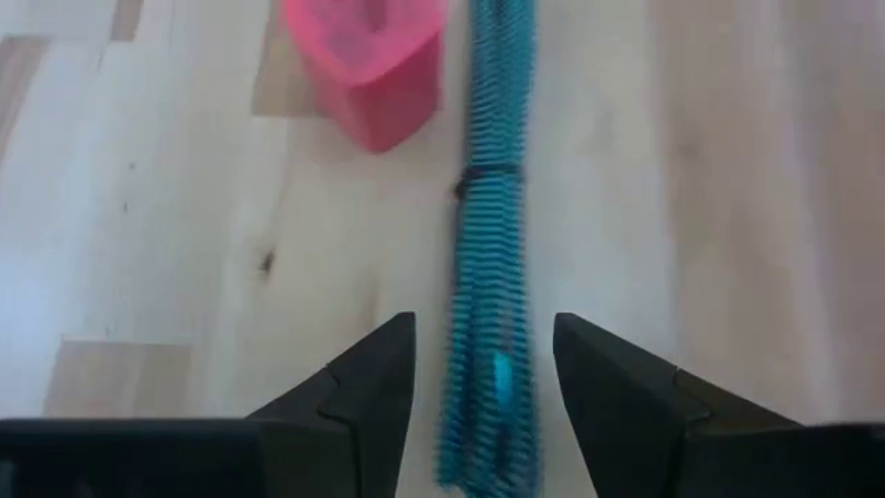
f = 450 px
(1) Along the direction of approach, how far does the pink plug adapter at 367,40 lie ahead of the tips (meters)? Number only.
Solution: 0.024
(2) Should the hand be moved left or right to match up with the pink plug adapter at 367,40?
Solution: left
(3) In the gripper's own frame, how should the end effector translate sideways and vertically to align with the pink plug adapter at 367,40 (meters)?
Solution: left: 0.029, then up: 0.066
